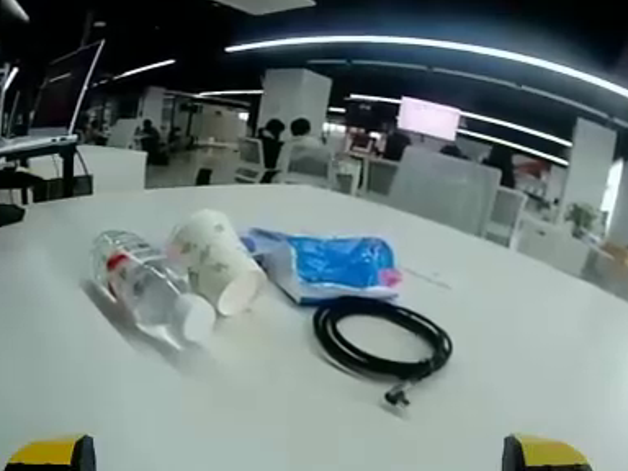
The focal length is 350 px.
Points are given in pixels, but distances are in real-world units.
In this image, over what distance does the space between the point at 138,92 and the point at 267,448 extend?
19.564 feet

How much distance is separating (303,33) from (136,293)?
191.76 inches

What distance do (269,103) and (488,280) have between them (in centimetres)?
555.7

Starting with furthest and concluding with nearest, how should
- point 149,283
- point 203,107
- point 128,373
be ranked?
point 203,107, point 149,283, point 128,373

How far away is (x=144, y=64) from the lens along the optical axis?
468.6 centimetres

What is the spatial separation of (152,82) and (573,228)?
20.068 ft

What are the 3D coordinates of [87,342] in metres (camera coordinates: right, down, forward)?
(-0.186, 0.082, 0.231)

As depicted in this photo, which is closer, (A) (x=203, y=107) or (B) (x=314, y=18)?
(B) (x=314, y=18)

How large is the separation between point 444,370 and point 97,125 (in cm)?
583.4

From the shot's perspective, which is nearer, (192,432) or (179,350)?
(192,432)

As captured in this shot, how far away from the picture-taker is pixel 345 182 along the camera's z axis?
3601 millimetres

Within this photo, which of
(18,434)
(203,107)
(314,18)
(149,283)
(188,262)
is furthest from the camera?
(203,107)

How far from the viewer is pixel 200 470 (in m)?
0.152

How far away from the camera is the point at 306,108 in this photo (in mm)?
5612

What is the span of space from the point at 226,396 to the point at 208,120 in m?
5.810

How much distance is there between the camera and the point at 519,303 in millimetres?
506

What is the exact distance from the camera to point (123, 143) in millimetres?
2443

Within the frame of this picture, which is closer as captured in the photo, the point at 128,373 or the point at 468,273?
the point at 128,373

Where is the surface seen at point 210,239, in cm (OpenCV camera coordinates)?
(-9.2, 0.2, 30.0)

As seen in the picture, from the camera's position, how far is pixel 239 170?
13.066ft

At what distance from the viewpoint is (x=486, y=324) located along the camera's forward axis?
0.406 meters

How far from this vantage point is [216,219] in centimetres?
31.7

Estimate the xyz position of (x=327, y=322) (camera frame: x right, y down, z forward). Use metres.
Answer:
(0.013, 0.079, 0.307)
